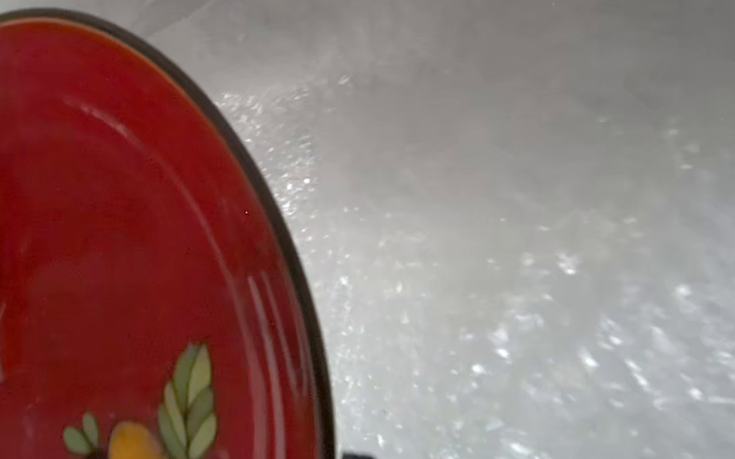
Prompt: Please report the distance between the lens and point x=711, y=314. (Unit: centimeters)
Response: Maybe 18.8 cm.

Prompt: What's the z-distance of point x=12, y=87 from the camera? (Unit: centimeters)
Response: It's about 12.4 cm away.

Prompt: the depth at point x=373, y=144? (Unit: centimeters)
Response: Roughly 23.7 cm.

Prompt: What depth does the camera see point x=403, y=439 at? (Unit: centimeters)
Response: 25.5 cm or so.

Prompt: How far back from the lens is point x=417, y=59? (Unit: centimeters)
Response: I'd estimate 22.0 cm.

